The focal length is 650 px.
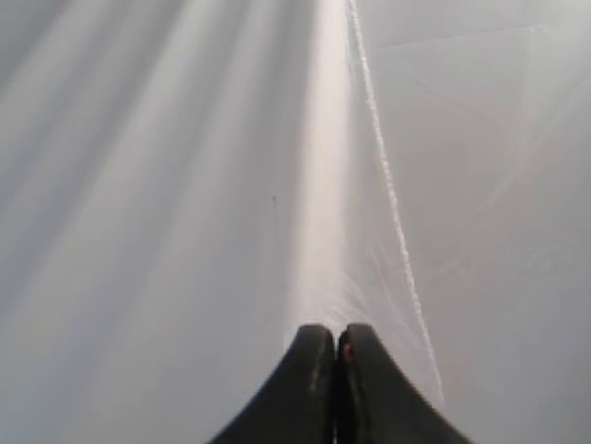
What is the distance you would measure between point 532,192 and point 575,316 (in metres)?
0.141

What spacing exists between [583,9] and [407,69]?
20.0cm

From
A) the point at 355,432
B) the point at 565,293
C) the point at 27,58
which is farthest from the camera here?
the point at 27,58

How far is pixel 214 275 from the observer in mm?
762

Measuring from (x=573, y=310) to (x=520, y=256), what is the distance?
8.0cm

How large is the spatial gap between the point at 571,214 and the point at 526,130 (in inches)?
4.07

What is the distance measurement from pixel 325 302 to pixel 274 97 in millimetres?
240

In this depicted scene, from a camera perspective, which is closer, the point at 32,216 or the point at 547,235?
the point at 547,235

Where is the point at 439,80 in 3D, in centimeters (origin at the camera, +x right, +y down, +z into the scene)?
(16.0, -15.8, 72.2)

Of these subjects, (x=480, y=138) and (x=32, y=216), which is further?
(x=32, y=216)

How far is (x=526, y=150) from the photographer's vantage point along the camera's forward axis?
0.709 m

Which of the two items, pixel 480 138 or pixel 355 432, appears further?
pixel 480 138

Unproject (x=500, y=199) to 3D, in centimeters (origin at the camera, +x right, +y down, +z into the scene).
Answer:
(22.6, -2.5, 71.2)

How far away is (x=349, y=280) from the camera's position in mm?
737

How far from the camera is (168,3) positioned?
766 millimetres

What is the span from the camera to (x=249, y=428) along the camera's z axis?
0.265ft

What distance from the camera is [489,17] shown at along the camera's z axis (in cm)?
71.7

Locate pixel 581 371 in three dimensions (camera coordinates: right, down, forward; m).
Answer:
(0.308, 0.161, 0.695)

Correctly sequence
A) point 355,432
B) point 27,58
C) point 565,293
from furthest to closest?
1. point 27,58
2. point 565,293
3. point 355,432

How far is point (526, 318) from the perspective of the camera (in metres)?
0.707

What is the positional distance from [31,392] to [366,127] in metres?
0.521

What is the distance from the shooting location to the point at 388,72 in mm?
728

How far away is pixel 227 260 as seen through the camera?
757 millimetres
